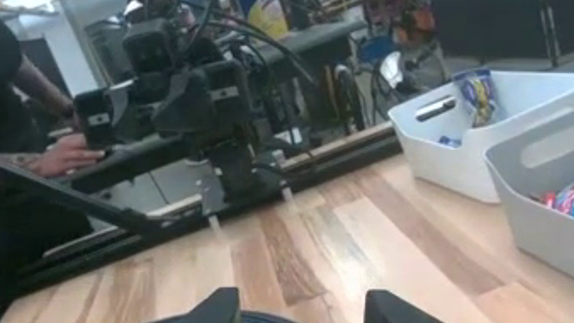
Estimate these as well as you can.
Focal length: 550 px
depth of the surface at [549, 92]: 23.4 in
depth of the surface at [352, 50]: 54.4 in
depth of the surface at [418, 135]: 27.0 in
